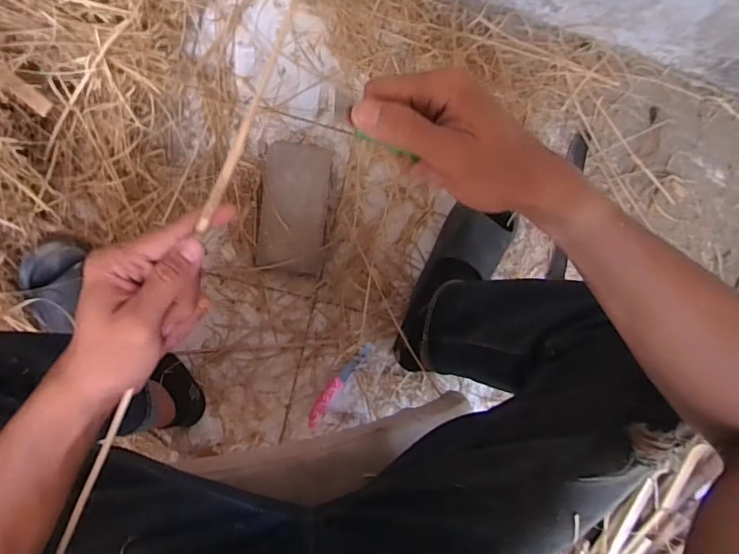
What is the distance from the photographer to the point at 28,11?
0.630m

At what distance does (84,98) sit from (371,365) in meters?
0.611

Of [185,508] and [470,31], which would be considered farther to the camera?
[470,31]

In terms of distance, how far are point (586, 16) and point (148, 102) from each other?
0.754 meters

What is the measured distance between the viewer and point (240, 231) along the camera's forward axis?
0.832 metres

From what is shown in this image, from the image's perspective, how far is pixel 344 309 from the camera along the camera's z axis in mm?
875

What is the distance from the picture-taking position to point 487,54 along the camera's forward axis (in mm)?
865

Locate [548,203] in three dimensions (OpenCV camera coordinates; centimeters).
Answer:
(10.9, -4.5, 30.3)

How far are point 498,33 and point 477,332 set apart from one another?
57.7 cm

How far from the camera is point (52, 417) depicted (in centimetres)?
31.9

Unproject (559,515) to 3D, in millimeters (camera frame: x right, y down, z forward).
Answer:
(168, 211, 439)

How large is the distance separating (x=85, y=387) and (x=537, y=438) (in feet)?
1.166

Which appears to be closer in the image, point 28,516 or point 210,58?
point 28,516

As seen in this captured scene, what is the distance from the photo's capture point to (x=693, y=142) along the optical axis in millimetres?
982

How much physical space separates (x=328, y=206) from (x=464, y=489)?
0.535 m

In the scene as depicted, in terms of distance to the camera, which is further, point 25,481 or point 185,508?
point 185,508

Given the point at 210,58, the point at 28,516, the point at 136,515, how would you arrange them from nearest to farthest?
the point at 28,516
the point at 136,515
the point at 210,58

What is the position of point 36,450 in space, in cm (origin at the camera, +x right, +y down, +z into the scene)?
(-21.5, 11.2, 32.1)

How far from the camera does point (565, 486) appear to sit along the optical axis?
428mm

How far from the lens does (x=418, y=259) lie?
2.944ft

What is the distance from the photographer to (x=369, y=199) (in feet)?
2.927

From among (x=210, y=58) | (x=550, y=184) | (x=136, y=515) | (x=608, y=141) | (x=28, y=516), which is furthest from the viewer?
(x=608, y=141)

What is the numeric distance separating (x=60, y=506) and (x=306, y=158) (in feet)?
1.924
